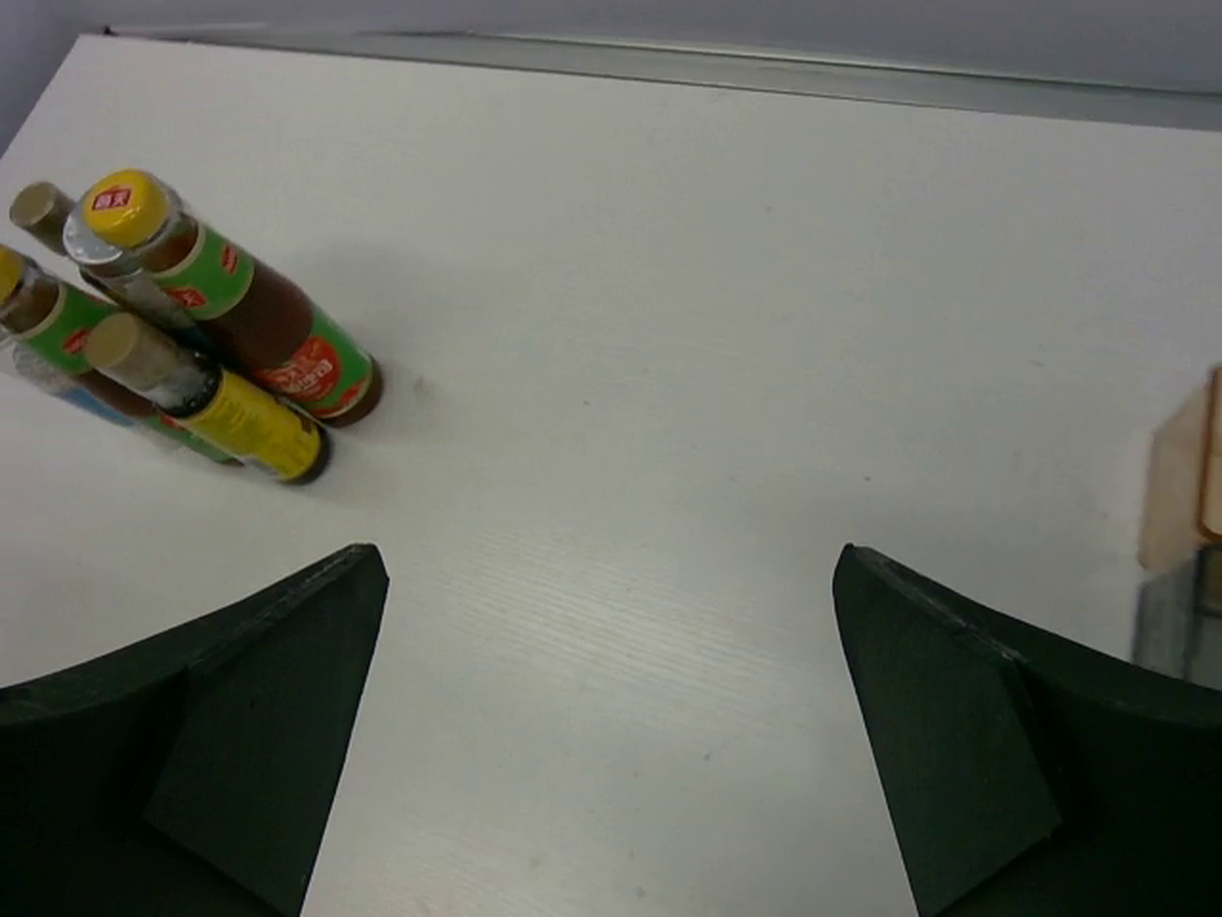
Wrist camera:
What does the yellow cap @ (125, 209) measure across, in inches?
1.3 inches

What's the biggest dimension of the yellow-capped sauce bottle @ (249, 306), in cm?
18.4 centimetres

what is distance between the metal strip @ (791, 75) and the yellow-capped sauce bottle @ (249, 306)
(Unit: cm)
37.7 centimetres

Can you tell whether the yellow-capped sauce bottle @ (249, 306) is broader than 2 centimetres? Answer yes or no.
yes

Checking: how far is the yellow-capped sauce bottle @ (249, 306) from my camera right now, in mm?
364 millimetres

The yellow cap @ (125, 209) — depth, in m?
0.306 metres

